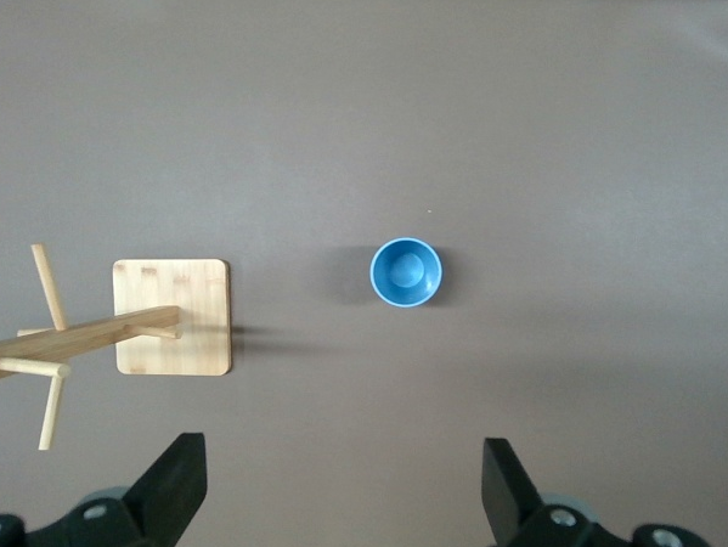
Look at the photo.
<question>Please tell me the depth of pixel (545, 356) as seen from the camera.
(a) 0.220 m
(b) 1.048 m
(c) 0.622 m
(d) 0.370 m</question>
<answer>c</answer>
<question>How far from the camera would you say pixel (388, 84) is?
(a) 0.627 m
(b) 0.415 m</question>
<answer>a</answer>
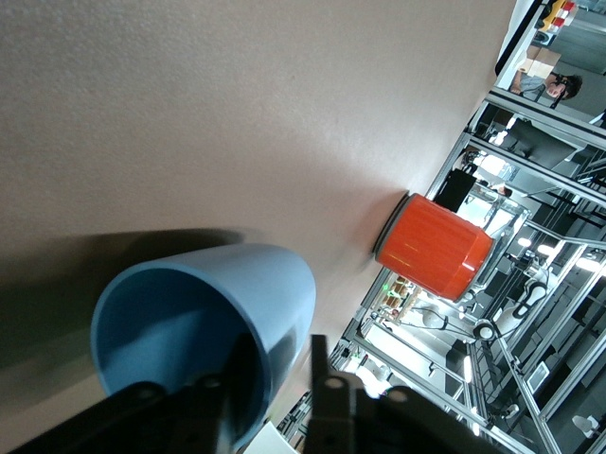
<question>Please tell me the depth of pixel (44, 359) as seen from the camera.
(a) 0.135 m
(b) 0.085 m</question>
<answer>a</answer>
<question>How far from the camera would you say pixel (129, 179) is?
(a) 0.125 m
(b) 0.045 m
(c) 0.027 m
(d) 0.075 m</question>
<answer>a</answer>
